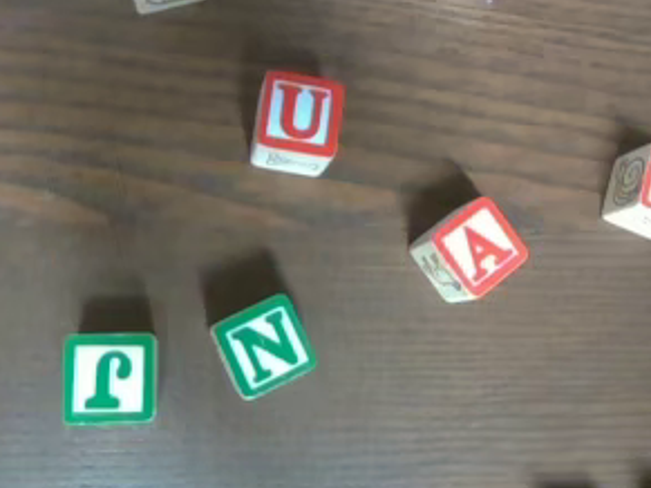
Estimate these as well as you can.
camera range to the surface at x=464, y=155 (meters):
0.318
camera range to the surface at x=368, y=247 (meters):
0.304
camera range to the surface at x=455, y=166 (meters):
0.316
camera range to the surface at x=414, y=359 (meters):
0.301
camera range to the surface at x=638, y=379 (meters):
0.318
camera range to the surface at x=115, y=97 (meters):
0.295
